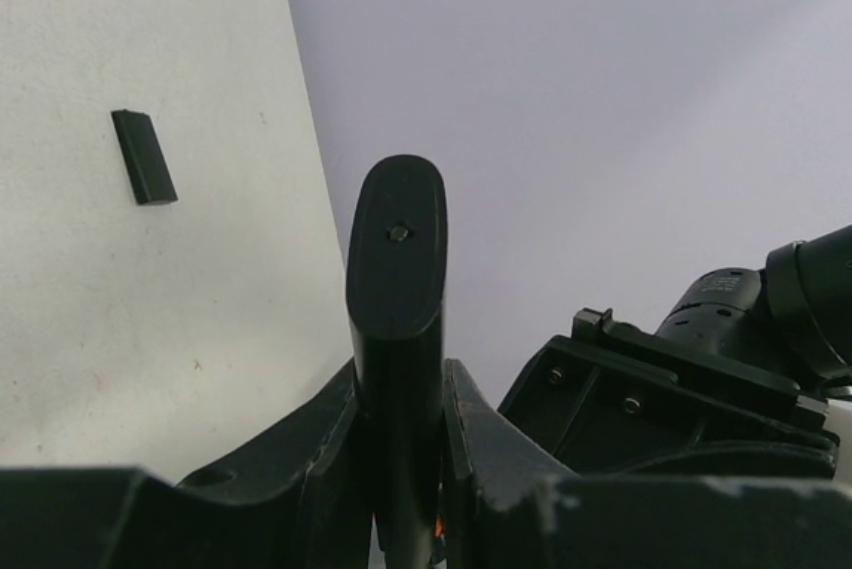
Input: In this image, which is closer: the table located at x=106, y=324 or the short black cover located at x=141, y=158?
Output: The table
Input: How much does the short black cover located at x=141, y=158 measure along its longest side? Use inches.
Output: Roughly 2.5 inches
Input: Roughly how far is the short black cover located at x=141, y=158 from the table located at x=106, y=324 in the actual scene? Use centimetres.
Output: Roughly 12.1 centimetres
